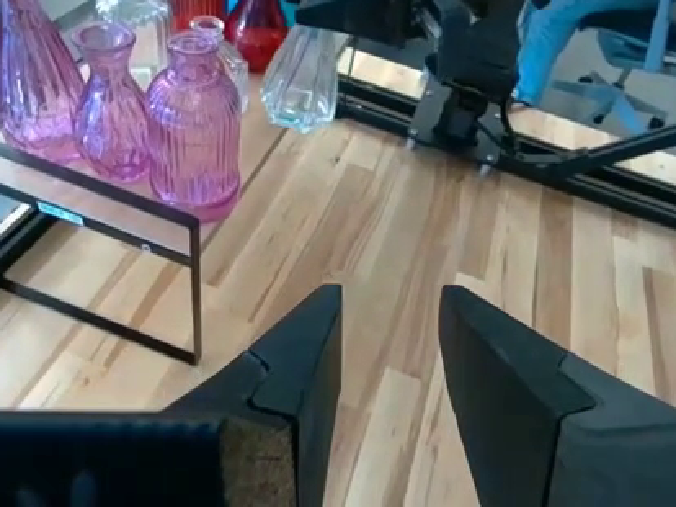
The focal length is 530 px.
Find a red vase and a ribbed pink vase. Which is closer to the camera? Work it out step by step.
Red vase: at (257, 23), depth ≈ 50.4 cm
Ribbed pink vase: at (191, 92), depth ≈ 32.6 cm
Depths: 32.6 < 50.4
Closer: ribbed pink vase
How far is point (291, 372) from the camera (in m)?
0.068
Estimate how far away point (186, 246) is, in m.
0.365
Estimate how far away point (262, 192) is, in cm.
62.3
